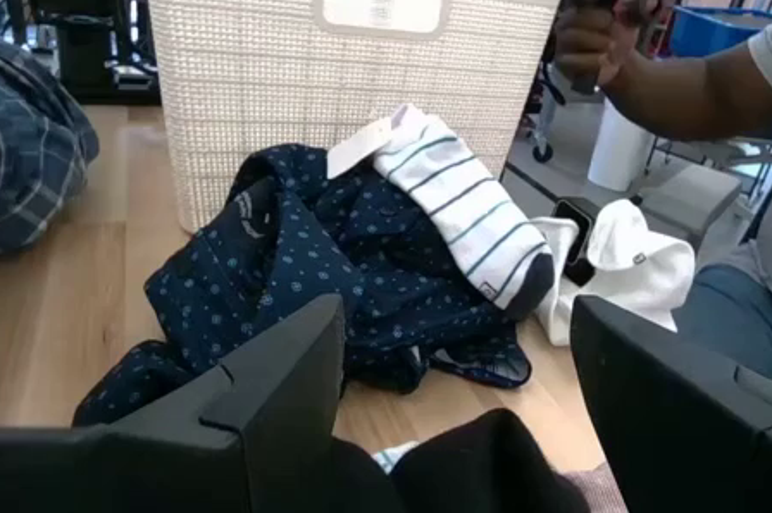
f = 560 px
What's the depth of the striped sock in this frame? ~0.382 m
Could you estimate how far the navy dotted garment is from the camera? ~0.321 m
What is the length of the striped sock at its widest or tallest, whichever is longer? ~0.154 m
